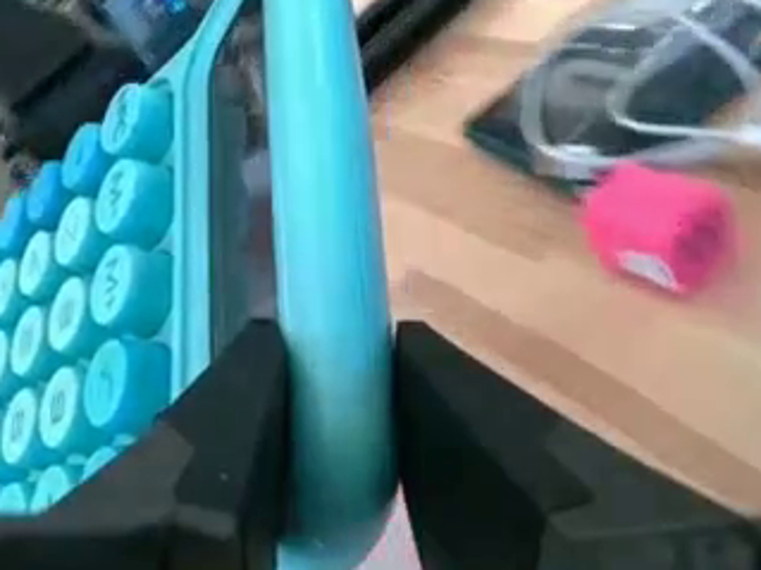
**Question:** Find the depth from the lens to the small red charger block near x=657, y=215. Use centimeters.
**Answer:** 27.0 cm

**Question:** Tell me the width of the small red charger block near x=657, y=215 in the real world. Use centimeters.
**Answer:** 5.4 cm

